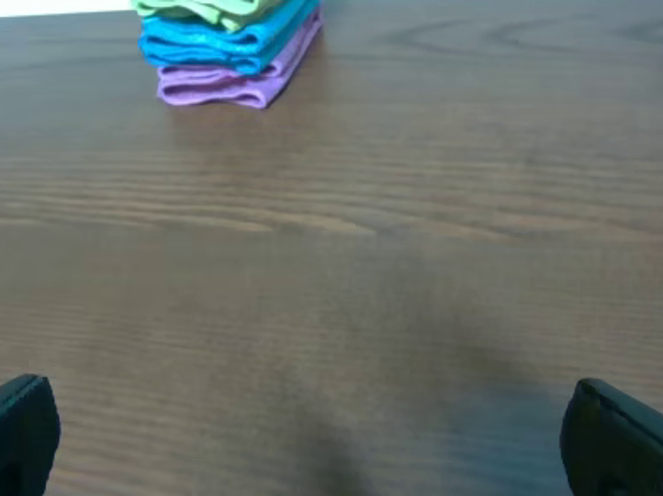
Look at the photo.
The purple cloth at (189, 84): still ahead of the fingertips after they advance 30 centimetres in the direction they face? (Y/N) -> Y
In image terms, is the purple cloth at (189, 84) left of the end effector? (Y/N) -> Y
